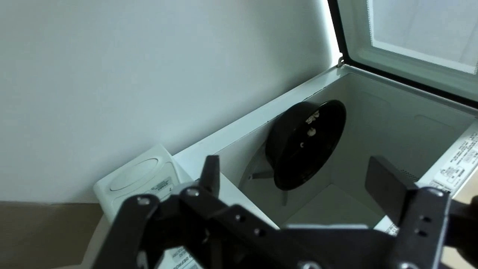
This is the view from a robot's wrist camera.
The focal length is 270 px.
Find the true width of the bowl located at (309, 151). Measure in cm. My estimate is 16.1 cm.
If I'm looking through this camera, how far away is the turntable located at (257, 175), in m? Looks like 0.521 m.
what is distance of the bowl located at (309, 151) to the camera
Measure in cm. I'd say 54.7 cm.
